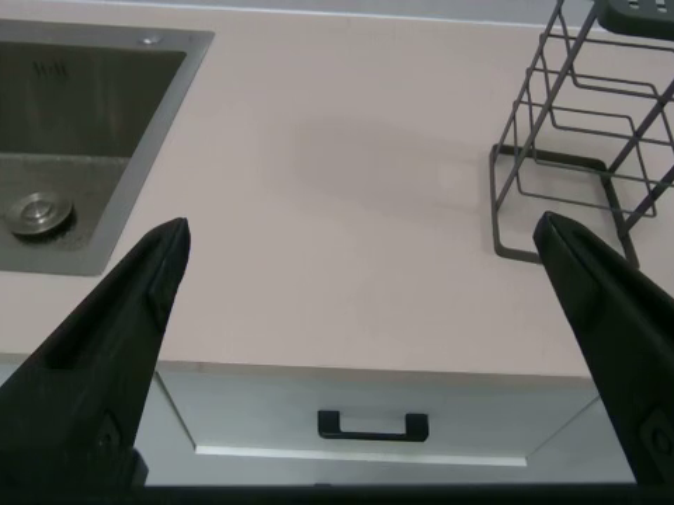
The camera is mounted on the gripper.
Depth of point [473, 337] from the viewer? Around 0.338 m
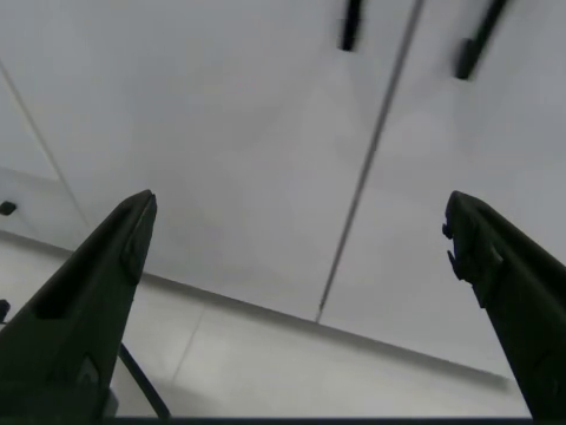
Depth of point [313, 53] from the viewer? Around 0.293 m
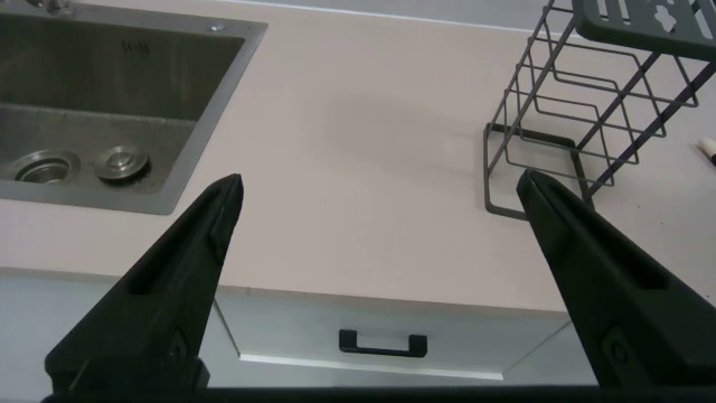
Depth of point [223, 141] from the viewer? Around 0.434 m
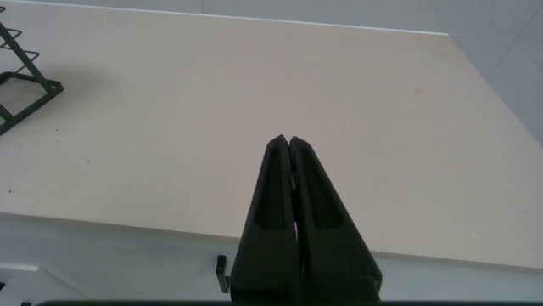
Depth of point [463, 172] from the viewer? Around 0.372 m
